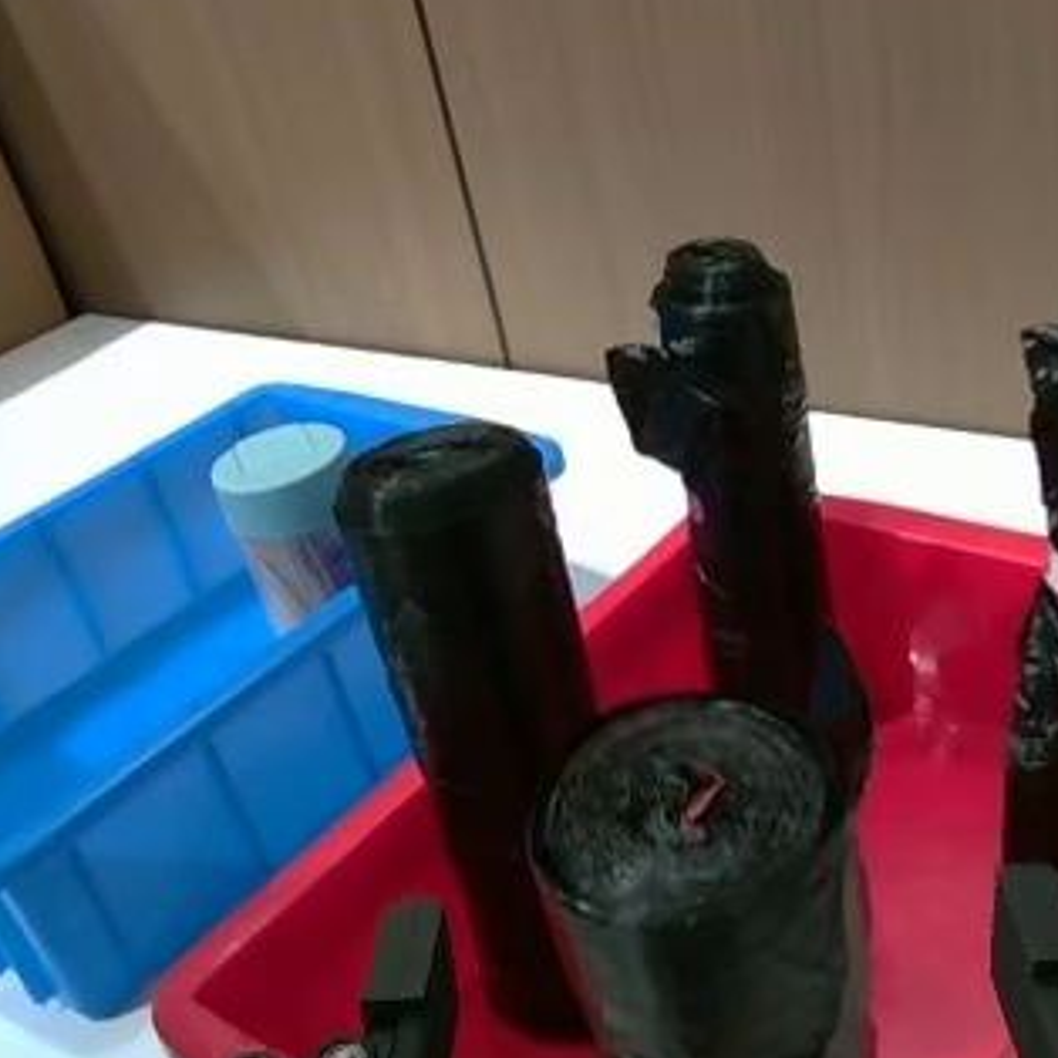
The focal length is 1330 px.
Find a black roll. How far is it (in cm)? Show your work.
Location: (692, 823)
Opposite edges: (570, 960), (859, 933)
Size in the image = √((859 − 570)² + (960 − 933)²) = 290 px
True size ≈ 3.9 cm
Distance = focal length × true size ÷ size in the image = 1330 × 3.9 ÷ 290 = 17.9 cm
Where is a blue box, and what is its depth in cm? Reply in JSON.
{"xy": [65, 739], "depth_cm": 49.2}
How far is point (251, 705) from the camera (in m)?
0.388
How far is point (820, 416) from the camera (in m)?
0.627
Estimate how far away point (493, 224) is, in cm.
67.6
